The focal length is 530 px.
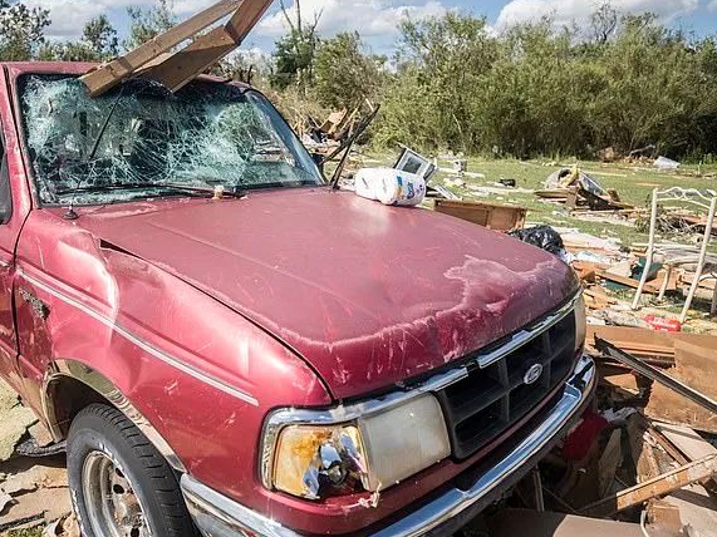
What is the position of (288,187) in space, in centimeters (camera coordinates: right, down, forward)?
(-41, -45, 298)

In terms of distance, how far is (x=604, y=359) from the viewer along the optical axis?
3673 millimetres

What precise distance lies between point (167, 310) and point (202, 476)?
1.68ft

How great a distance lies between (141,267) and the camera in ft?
5.59

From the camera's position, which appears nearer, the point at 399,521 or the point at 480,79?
the point at 399,521

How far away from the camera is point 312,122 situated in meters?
22.8

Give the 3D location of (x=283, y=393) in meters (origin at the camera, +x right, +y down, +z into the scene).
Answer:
(-0.21, 0.33, 1.39)

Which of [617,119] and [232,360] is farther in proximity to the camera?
[617,119]

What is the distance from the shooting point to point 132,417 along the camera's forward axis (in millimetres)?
1636

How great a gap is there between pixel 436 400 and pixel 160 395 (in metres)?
0.84

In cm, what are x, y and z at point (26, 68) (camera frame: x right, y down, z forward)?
(-168, -101, 253)

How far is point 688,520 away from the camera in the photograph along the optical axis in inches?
99.1

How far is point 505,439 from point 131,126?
223 cm

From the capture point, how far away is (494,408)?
6.14ft

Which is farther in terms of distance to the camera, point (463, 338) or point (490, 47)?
point (490, 47)

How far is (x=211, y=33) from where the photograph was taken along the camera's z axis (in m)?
2.84

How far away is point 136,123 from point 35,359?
1.27 meters

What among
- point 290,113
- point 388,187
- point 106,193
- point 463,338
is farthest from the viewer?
point 290,113

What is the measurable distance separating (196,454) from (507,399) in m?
1.06

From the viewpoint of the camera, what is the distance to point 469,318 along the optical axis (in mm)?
1778

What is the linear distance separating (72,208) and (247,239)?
76 centimetres

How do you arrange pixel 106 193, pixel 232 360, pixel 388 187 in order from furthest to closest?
pixel 388 187, pixel 106 193, pixel 232 360

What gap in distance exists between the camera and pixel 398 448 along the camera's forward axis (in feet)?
4.93
